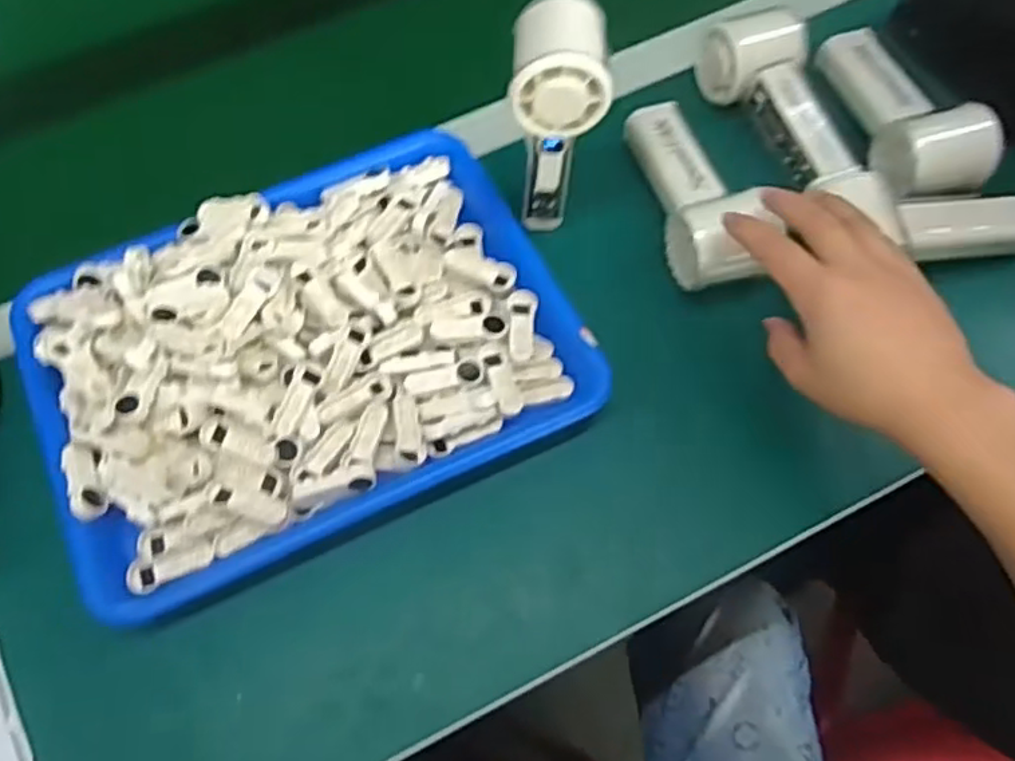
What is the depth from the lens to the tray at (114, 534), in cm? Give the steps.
Opposite edges: (49, 482), (539, 252)
Real size parallel to the image plane ≈ 35.1 cm
Size in the image = √((539 − 49)² + (482 − 252)²) = 541 px
Focal length ≈ 770 px
Distance from the camera = focal length × real size / size in the image = 770 × 35.1 / 541 = 50.0 cm
